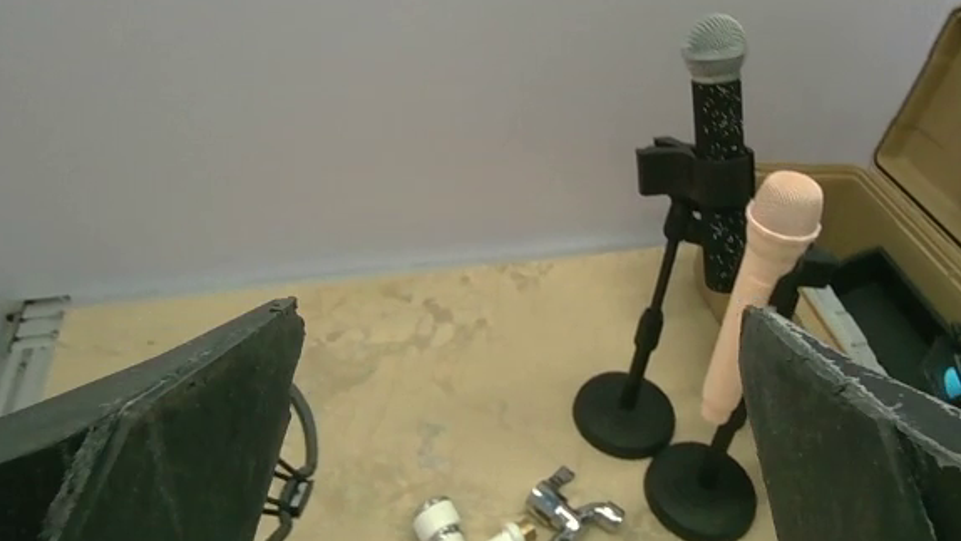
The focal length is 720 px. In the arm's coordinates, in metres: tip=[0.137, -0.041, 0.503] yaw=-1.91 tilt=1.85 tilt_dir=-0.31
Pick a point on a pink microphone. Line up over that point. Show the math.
Pink microphone: pixel (782, 210)
Spot straight below the gripper: below the picture
Error right in the picture: about 0.180 m
Error up in the picture: about 0.286 m
Picture right, in the arm's axes = (cos(yaw), sin(yaw)) = (cos(-1.91), sin(-1.91)) = (-0.333, -0.943)
Picture up, in the arm's axes = (-sin(yaw), cos(yaw)) = (0.943, -0.333)
Move = error right * picture right + error up * picture up = 0.180 * (-0.333, -0.943) + 0.286 * (0.943, -0.333) = (0.210, -0.265) m
Goal = tip + move = (0.137, -0.041) + (0.210, -0.265) = (0.347, -0.306) m
Distance to move = sqrt(0.210^2 + (-0.265)^2) = 0.338 m
Lined up before moving (within 0.02 m)? 0.338 >= 0.02, so no
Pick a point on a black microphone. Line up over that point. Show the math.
Black microphone: pixel (714, 51)
Spot straight below the gripper: below the picture
Error right in the picture: about 0.140 m
Error up in the picture: about 0.402 m
Picture right, in the arm's axes = (cos(yaw), sin(yaw)) = (cos(-1.91), sin(-1.91)) = (-0.333, -0.943)
Picture up, in the arm's axes = (-sin(yaw), cos(yaw)) = (0.943, -0.333)
Move = error right * picture right + error up * picture up = 0.140 * (-0.333, -0.943) + 0.402 * (0.943, -0.333) = (0.332, -0.266) m
Goal = tip + move = (0.137, -0.041) + (0.332, -0.266) = (0.469, -0.307) m
Distance to move = sqrt(0.332^2 + (-0.266)^2) = 0.425 m
Lined up before moving (within 0.02 m)? 0.425 >= 0.02, so no
